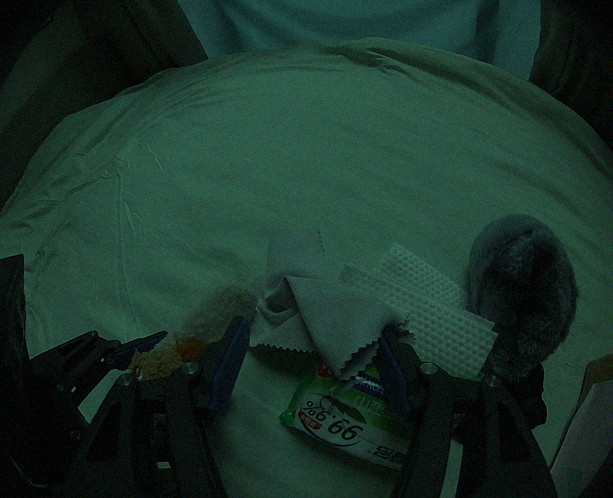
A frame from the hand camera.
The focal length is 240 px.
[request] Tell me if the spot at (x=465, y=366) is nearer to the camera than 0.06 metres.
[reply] No
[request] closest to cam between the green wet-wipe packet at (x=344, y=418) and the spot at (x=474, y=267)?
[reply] green wet-wipe packet at (x=344, y=418)
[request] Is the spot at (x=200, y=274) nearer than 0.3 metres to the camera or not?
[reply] Yes
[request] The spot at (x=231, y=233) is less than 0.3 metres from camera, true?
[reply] Yes
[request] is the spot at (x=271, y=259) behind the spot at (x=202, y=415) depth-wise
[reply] Yes
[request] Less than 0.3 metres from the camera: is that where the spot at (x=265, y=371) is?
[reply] Yes
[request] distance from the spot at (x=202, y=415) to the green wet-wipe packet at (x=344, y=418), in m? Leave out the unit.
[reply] 0.063
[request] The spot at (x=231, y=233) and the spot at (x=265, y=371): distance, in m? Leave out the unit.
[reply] 0.109
